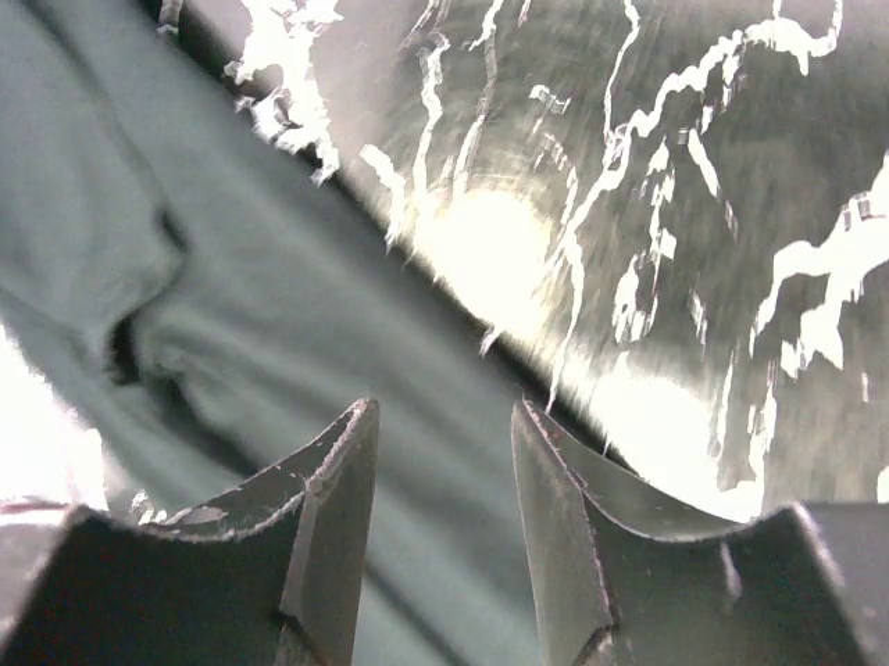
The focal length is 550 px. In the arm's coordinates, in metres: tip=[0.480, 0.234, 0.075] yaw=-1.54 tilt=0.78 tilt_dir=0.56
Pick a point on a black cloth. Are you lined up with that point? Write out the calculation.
Black cloth: pixel (209, 299)
Where the gripper would land, going straight down: (521, 356)
Gap right in the image: about -0.166 m
Gap up in the image: about 0.012 m
Image right, in the arm's axes = (cos(yaw), sin(yaw)) = (cos(-1.54), sin(-1.54)) = (0.031, -1.000)
Image up, in the arm's axes = (-sin(yaw), cos(yaw)) = (1.000, 0.031)
Move = gap right * image right + gap up * image up = -0.166 * (0.031, -1.000) + 0.012 * (1.000, 0.031) = (0.007, 0.166) m
New position = tip + move = (0.480, 0.234) + (0.007, 0.166) = (0.487, 0.400) m
Distance to move = sqrt(0.007^2 + 0.166^2) = 0.166 m
Lined up (within 0.02 m)? 0.166 >= 0.02, so no
